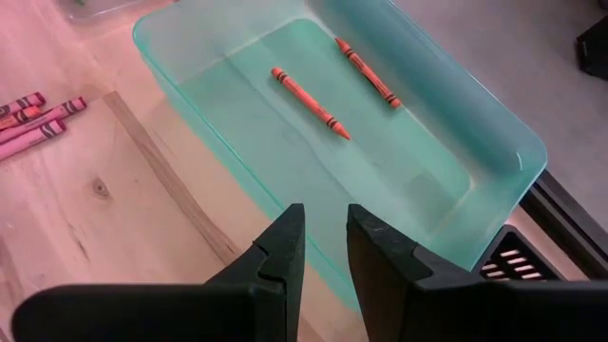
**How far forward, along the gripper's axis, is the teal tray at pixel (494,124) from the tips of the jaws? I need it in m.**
Approx. 0.147 meters.

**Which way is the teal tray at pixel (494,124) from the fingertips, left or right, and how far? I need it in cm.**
14.3 centimeters right.

